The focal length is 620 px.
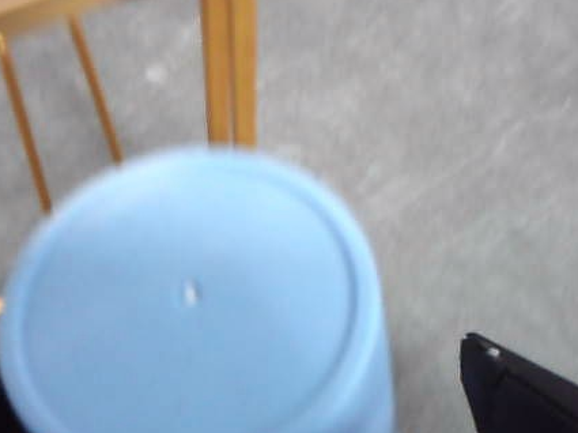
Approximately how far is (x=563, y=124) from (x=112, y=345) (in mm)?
296

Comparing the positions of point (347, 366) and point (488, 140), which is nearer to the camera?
point (347, 366)

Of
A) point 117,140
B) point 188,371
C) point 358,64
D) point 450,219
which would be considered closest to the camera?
point 188,371

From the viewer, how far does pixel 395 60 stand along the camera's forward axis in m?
0.35

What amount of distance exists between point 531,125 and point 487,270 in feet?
0.31

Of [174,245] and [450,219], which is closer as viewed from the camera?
[174,245]

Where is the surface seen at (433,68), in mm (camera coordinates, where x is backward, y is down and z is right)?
(-347, -81, 79)

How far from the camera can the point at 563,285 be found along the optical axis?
0.878ft

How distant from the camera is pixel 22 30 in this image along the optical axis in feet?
0.34

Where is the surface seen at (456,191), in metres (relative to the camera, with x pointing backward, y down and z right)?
(-0.296, -0.012, 0.079)

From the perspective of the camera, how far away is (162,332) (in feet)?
0.29

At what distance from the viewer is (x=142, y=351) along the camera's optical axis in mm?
85

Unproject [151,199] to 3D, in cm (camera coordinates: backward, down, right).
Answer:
(-10.4, -0.3, -2.3)

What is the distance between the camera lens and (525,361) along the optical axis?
0.12 m

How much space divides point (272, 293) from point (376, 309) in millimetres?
16

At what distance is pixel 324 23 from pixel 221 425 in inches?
12.65

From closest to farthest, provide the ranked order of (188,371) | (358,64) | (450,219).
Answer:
(188,371) < (450,219) < (358,64)

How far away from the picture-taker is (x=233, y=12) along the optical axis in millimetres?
129

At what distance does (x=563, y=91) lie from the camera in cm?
33.9

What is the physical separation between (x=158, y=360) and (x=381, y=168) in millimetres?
231

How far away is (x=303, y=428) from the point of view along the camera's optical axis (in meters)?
0.08

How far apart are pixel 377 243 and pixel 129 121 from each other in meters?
0.14

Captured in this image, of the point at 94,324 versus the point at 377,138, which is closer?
the point at 94,324
